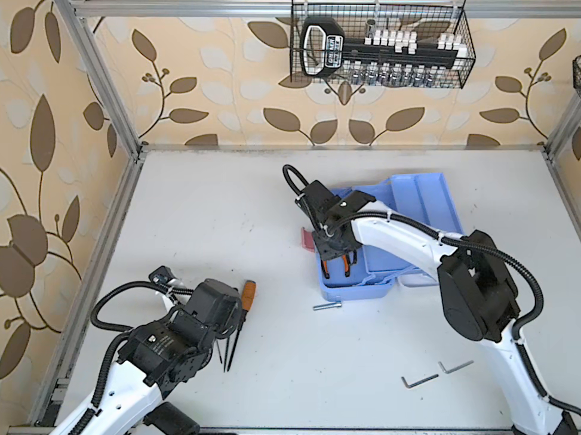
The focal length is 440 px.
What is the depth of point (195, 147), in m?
1.25
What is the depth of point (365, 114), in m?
1.18
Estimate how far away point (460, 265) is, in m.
0.57
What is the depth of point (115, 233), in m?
1.08
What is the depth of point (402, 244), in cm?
63.9
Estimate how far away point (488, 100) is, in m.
1.13
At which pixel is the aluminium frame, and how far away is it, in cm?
(134, 135), 123.0 cm
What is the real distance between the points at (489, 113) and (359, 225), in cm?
67.5
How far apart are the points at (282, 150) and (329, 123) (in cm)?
15.5
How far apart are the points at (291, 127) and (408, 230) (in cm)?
64.7
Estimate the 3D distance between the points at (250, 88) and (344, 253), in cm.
49.0
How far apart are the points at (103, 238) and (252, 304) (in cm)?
44.9
